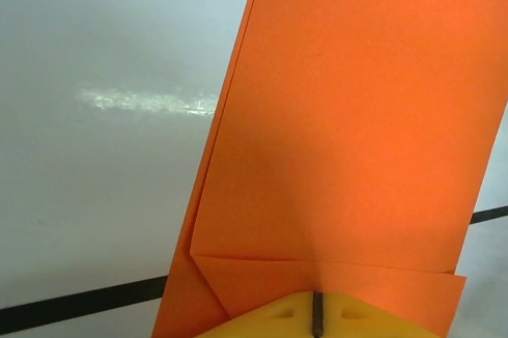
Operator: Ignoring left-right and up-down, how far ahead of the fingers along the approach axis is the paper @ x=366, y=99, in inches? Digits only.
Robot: 0.8
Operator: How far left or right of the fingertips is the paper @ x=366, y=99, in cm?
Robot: right 1.1
